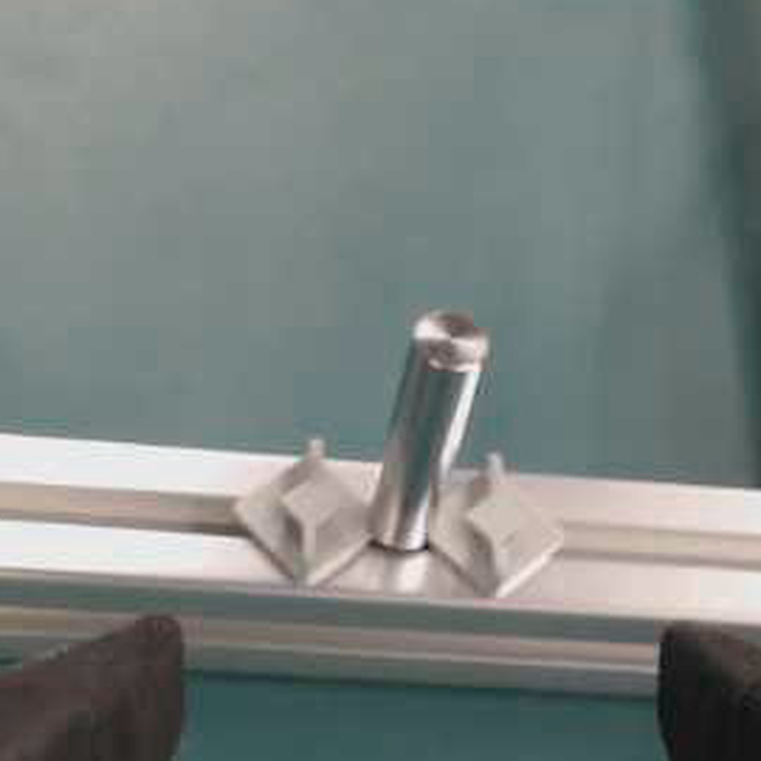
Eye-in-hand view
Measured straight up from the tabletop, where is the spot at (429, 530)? approx. 34 mm
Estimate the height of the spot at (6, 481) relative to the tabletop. approx. 29 mm
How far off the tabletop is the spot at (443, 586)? approx. 29 mm
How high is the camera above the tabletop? approx. 293 mm
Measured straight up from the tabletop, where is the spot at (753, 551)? approx. 25 mm
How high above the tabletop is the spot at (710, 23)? approx. 0 mm
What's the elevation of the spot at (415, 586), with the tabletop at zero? approx. 29 mm
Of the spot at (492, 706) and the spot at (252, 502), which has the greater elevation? the spot at (252, 502)
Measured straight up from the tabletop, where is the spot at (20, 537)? approx. 26 mm
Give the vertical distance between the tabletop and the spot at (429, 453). approx. 58 mm
